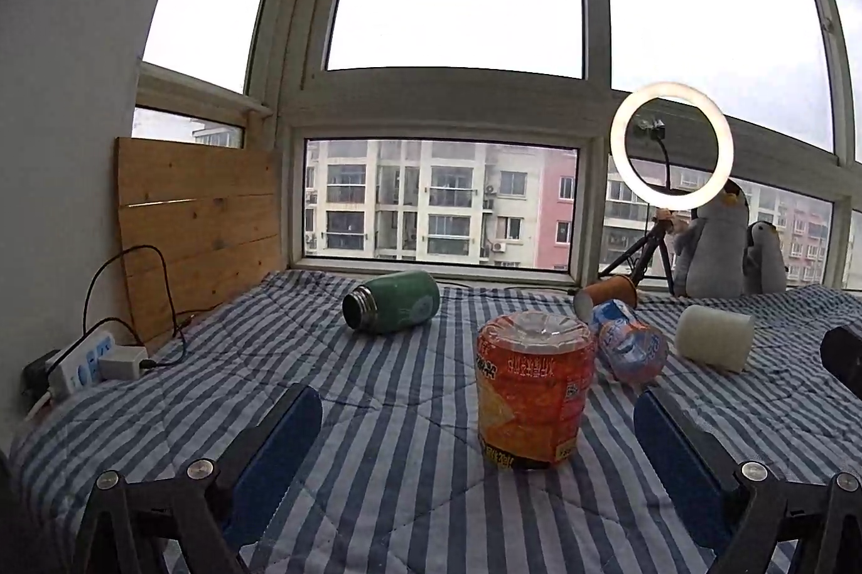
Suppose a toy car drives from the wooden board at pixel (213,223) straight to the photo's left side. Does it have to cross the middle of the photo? No.
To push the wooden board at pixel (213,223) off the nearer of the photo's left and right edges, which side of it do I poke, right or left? Right.
